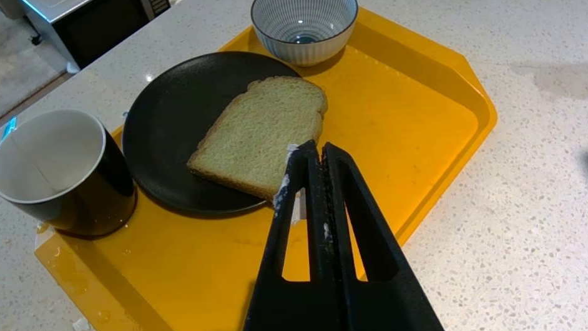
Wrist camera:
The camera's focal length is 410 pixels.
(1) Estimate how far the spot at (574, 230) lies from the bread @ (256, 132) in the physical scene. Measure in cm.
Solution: That's roughly 29.5 centimeters.
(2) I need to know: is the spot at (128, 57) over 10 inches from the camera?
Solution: Yes.
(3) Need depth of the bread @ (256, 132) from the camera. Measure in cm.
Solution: Close to 38.4 centimeters.
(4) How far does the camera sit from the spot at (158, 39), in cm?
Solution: Roughly 51.3 centimeters.
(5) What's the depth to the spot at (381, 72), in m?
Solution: Maybe 0.468 meters.
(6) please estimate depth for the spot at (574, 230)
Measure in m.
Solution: 0.357 meters from the camera.
